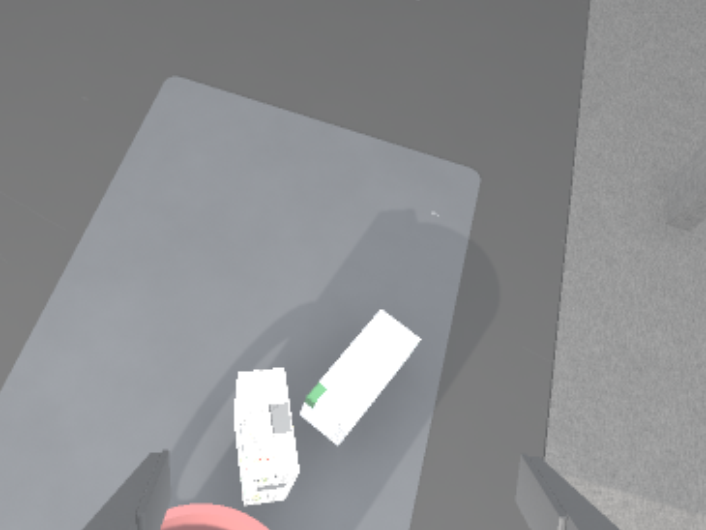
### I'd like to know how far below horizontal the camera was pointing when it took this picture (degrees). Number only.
58

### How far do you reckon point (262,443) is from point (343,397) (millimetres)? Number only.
70

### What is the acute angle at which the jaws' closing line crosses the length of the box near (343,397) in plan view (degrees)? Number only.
52

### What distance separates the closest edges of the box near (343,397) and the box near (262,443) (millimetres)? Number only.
15

